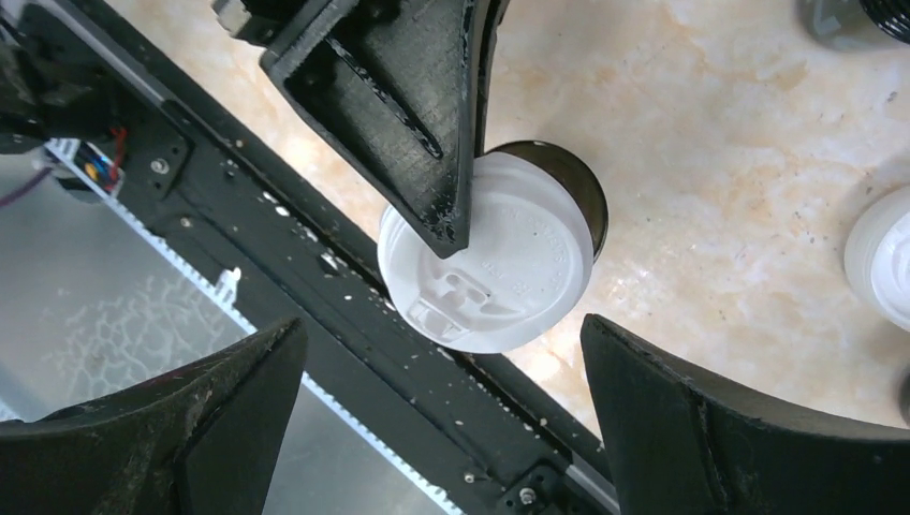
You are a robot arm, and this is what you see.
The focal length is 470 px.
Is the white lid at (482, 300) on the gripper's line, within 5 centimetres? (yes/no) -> Yes
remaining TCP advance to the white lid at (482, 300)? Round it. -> The white lid at (482, 300): 3 centimetres.
